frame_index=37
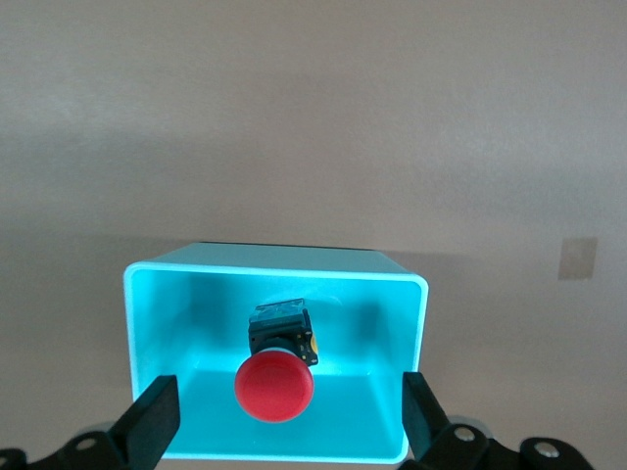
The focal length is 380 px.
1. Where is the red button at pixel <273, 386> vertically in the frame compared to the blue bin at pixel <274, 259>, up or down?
Down.
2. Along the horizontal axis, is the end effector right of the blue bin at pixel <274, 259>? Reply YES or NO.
YES.
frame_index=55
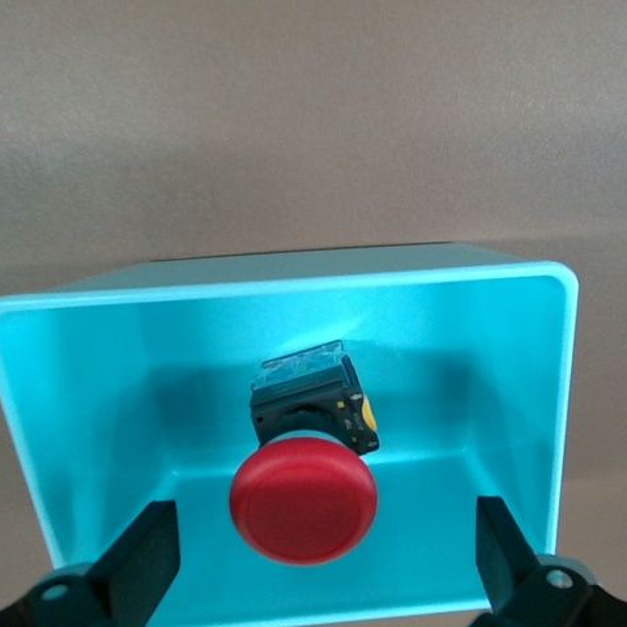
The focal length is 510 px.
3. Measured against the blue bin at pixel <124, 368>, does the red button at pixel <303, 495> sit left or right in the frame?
Right.
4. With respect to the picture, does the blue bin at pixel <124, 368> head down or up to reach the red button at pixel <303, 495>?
Down.
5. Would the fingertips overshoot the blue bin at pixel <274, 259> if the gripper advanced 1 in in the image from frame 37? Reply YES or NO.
NO.
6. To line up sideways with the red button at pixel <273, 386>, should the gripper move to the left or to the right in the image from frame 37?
Left.
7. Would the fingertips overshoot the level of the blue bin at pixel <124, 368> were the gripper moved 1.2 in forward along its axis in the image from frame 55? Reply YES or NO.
YES.
